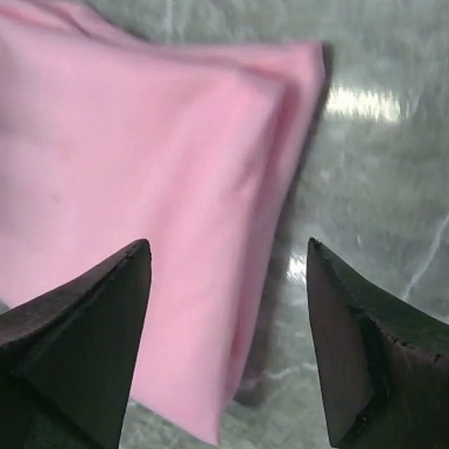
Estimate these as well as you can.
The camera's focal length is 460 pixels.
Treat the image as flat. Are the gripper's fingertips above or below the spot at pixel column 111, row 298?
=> Above.
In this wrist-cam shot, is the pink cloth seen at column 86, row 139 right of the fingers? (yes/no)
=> No.
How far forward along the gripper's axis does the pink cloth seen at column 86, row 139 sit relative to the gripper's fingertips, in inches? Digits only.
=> 4
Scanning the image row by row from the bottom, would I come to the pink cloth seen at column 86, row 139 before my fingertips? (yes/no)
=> No.
